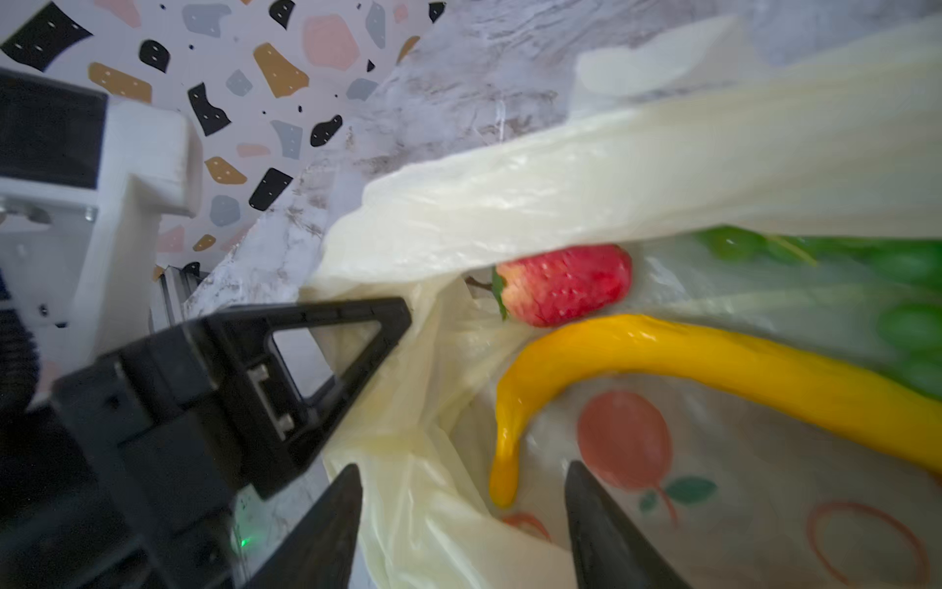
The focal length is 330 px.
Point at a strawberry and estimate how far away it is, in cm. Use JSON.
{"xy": [560, 285], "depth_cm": 17.5}
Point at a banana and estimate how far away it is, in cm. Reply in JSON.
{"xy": [715, 366], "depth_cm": 14.2}
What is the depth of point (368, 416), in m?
0.156
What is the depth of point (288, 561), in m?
0.062
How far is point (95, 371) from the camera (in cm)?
8.4
